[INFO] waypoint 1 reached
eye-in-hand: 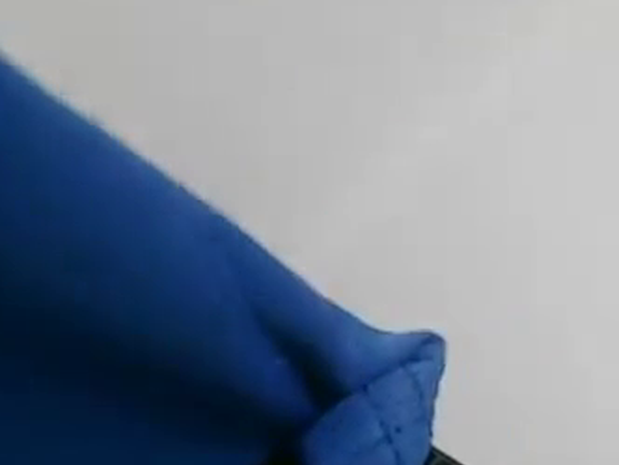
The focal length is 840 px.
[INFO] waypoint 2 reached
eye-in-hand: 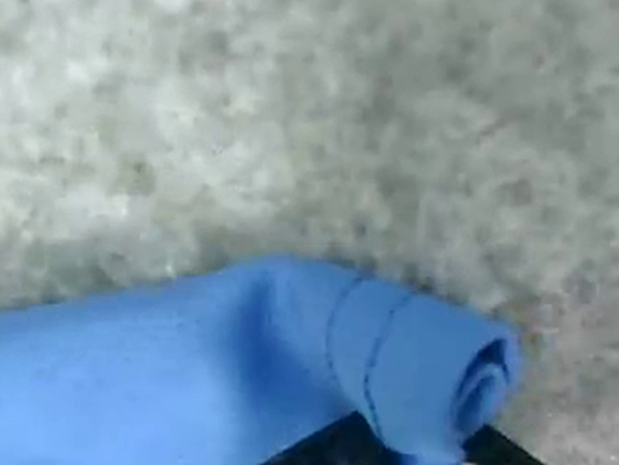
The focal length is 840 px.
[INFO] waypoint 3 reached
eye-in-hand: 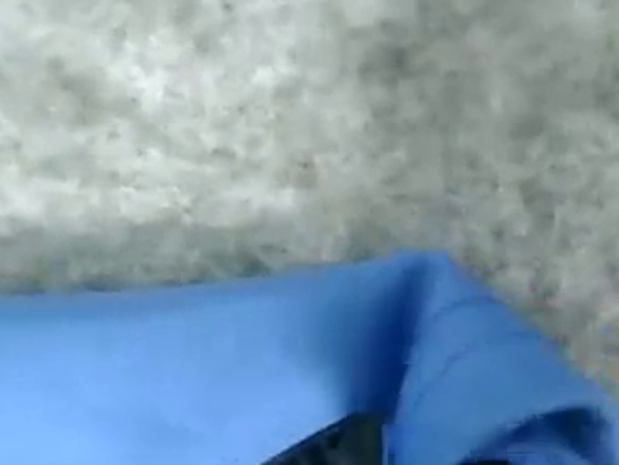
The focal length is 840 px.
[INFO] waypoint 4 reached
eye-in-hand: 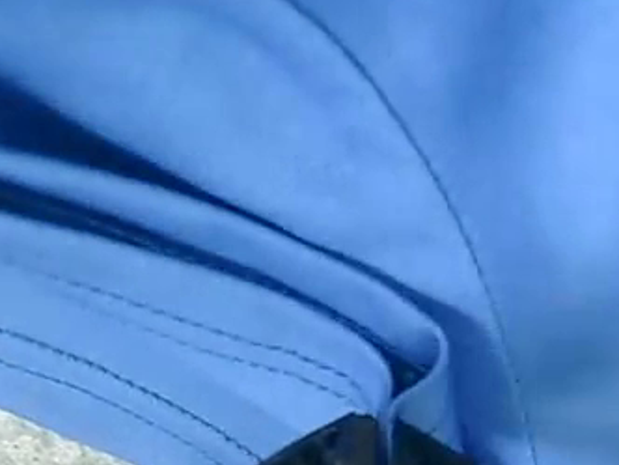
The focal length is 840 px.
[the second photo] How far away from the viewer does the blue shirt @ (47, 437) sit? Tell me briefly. Estimated at 12.7 centimetres.
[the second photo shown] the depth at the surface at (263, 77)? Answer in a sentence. Its depth is about 10.2 centimetres.
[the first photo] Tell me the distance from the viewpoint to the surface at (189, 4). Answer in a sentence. It's 55.4 centimetres away.
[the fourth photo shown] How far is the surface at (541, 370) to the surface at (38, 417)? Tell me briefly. Roughly 9.1 centimetres.
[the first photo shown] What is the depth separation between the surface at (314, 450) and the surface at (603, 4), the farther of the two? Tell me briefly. 35.8 centimetres.
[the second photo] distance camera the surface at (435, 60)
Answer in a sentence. It's about 9.7 centimetres away.
